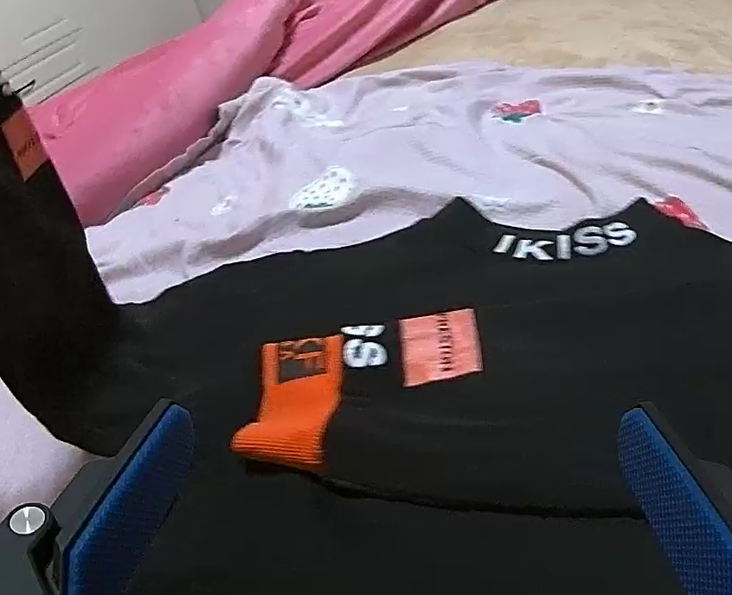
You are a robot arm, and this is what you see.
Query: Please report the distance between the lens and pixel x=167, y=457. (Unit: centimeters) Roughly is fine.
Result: Approx. 10 centimetres
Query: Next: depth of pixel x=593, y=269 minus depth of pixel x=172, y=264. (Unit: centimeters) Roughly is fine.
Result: Approx. -13 centimetres
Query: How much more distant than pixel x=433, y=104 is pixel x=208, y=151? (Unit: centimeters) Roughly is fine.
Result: Approx. 11 centimetres
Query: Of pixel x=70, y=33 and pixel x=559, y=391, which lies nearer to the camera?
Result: Pixel x=559, y=391
